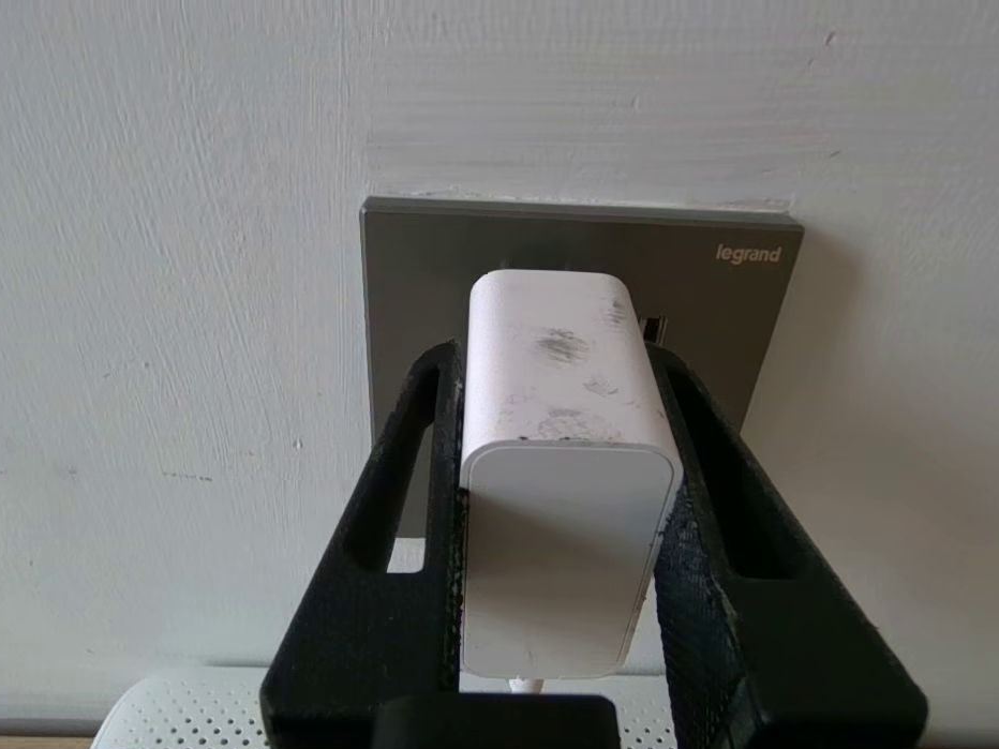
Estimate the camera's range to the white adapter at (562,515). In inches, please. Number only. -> 3.9
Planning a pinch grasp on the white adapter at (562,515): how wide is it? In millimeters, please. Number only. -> 30
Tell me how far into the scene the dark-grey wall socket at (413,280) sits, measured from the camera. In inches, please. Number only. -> 5.3
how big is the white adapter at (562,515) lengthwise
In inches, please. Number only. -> 2.8
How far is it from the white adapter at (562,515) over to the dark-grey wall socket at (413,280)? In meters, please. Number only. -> 0.059
